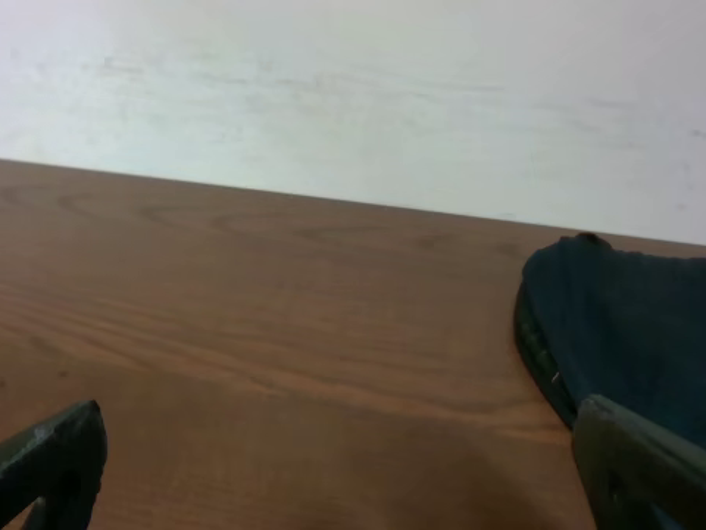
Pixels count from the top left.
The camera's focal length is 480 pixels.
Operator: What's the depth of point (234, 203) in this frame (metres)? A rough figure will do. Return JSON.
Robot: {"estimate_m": 0.59}
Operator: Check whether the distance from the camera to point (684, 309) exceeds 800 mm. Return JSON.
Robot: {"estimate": false}
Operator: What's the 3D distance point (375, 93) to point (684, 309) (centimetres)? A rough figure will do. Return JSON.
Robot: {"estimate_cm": 37}
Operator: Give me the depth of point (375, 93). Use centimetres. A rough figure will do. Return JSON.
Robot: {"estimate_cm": 55}
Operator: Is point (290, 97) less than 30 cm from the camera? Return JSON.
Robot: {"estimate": false}
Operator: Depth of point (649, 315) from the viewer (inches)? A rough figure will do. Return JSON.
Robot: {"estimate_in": 15}
